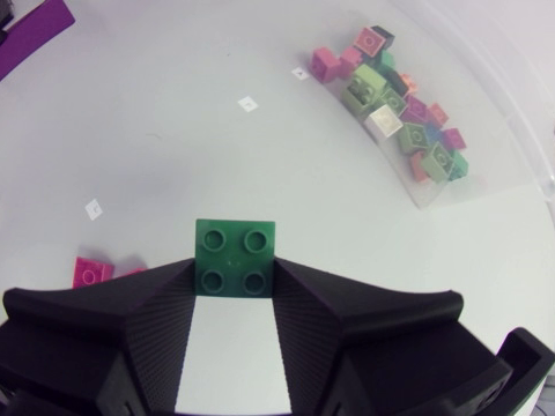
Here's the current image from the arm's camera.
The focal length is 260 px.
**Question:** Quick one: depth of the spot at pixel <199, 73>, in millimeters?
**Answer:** ~273 millimeters

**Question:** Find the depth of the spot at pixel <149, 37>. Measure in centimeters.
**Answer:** ~28.0 centimeters

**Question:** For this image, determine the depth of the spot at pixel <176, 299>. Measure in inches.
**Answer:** ~2.8 inches

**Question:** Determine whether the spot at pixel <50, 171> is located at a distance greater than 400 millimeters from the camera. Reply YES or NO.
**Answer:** NO

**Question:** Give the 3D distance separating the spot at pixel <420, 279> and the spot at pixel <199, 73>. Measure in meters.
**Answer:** ~0.347 meters

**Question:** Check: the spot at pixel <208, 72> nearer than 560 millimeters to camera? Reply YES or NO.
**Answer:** YES

